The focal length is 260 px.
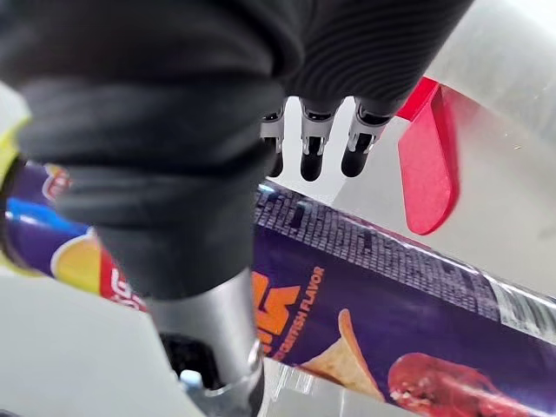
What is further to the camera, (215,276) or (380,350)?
(380,350)

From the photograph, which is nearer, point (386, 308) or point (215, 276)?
point (215, 276)

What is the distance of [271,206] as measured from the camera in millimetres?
98

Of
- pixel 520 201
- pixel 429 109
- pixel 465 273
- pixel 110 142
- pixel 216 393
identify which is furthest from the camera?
pixel 429 109

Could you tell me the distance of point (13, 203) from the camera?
0.080m

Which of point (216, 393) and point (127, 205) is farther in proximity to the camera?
point (216, 393)

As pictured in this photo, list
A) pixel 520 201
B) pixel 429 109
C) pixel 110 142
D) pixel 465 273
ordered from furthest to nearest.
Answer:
pixel 429 109 → pixel 520 201 → pixel 465 273 → pixel 110 142

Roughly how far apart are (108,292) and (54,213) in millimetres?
30

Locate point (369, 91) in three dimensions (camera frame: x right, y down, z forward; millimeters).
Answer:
(29, -38, 78)

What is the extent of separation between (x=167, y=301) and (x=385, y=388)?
8.3 centimetres

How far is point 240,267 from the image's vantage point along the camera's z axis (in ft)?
0.211

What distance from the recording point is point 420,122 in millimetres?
325

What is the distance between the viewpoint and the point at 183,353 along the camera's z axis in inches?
2.65

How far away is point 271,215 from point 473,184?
20.8 centimetres

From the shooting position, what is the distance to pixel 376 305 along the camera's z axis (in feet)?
0.292

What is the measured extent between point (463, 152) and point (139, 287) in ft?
0.929

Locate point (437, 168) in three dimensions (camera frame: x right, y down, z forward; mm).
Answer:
(167, -51, 263)

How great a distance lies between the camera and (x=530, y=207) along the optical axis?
162 millimetres

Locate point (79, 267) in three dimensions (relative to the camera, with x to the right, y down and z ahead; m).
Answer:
(-0.063, 0.016, 0.086)

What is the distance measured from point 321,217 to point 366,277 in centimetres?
2.7

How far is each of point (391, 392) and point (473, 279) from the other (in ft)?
0.177

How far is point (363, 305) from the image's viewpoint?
0.290 ft

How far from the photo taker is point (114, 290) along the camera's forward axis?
88 mm
